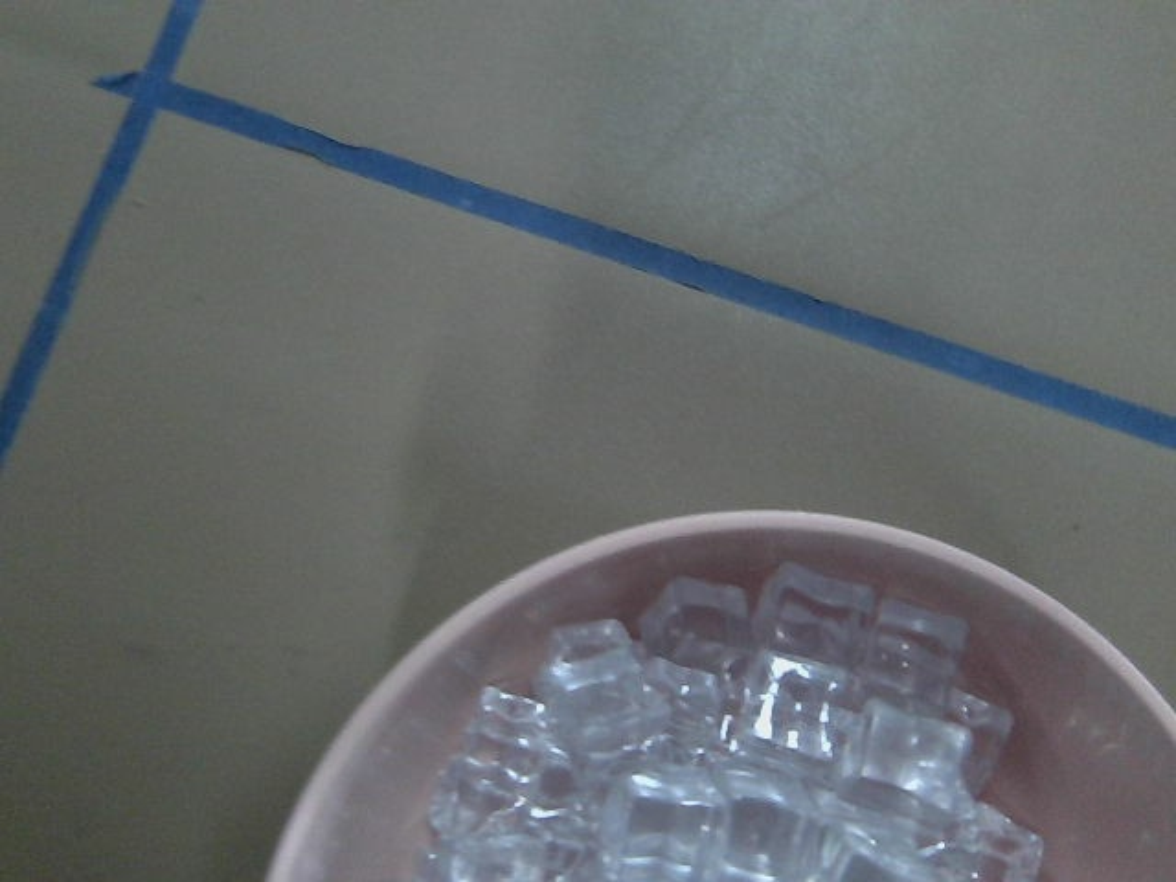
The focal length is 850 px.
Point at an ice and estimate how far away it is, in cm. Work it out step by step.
Location: (811, 614)
Endpoints: (758, 599), (864, 631)
Apparent size = √((864 - 758)² + (631 - 599)²) = 111 px
Actual size ≈ 2.7 cm
Depth = focal length · actual size / apparent size = 850 · 2.7 / 111 = 20.7 cm
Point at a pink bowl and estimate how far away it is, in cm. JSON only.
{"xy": [1088, 770], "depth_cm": 19.3}
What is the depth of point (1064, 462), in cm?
27.1
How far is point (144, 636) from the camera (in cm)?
26.9
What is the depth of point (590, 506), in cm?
27.1
